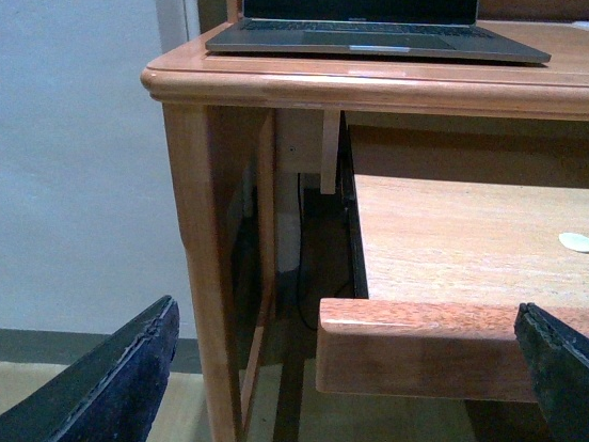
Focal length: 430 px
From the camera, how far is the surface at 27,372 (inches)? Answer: 36.5 inches
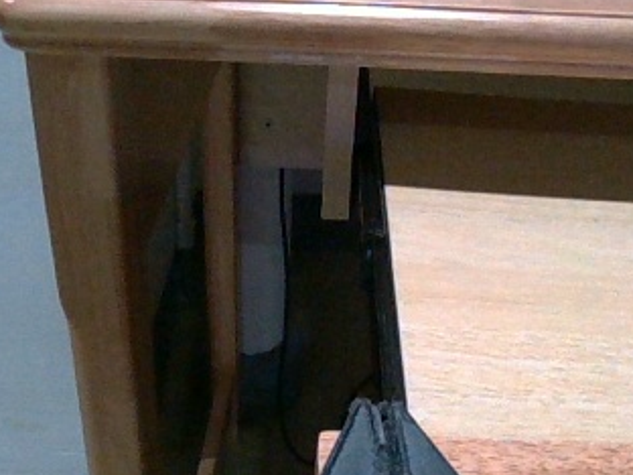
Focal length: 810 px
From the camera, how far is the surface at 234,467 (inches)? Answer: 40.4 inches
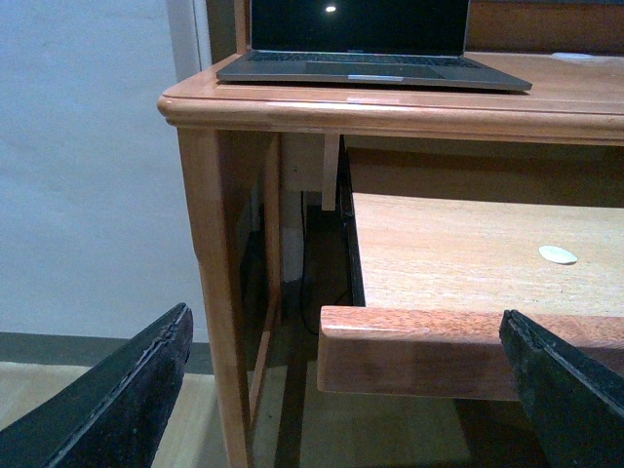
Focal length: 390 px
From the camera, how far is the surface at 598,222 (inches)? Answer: 12.6 inches
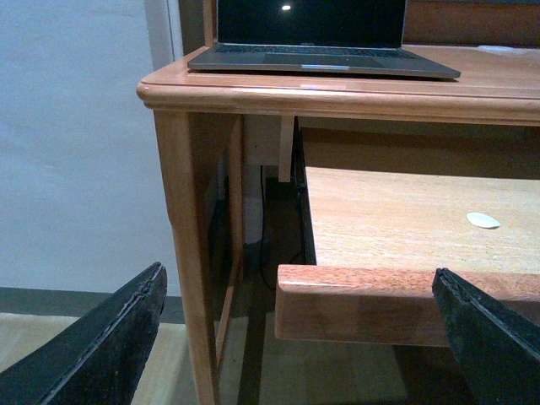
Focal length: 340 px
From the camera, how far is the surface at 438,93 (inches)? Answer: 12.3 inches
